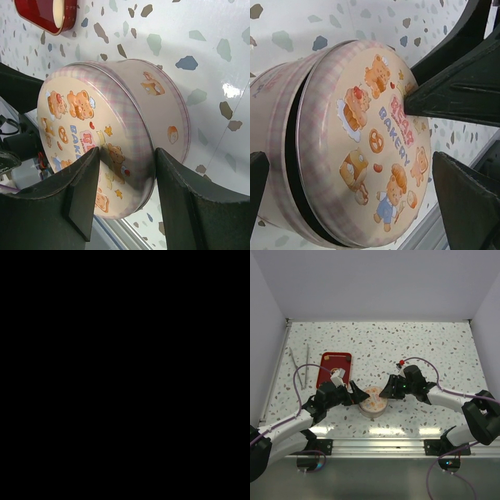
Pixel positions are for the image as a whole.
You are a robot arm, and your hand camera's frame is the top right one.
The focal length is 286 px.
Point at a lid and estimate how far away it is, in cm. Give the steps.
Location: (374, 145)
Edges: (356, 41), (370, 246)
Span in pixels = √((370 - 356)² + (246 - 41)²) = 205 px
True span ≈ 12.0 cm
Distance = focal length × true span / span in pixels = 286 × 12.0 / 205 = 16.7 cm
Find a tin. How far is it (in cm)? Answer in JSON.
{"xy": [257, 130], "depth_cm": 15.9}
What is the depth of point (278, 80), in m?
0.170
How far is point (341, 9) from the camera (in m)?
0.274
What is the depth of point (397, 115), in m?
0.196
